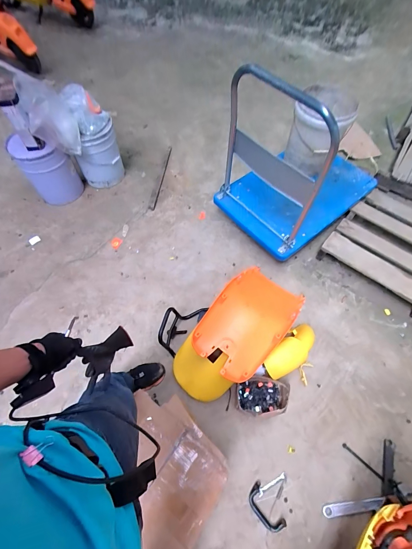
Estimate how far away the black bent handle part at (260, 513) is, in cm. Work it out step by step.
Endpoints: (251, 487), (280, 531)
Actual span: about 19.1 cm
Span in pixels = sqrt((280 - 251)^2 + (531 - 487)^2) = 53 px
Focal length: about 270 px
Distance = focal length * actual span / span in pixels = 270 * 19.1 / 53 = 97.3 cm
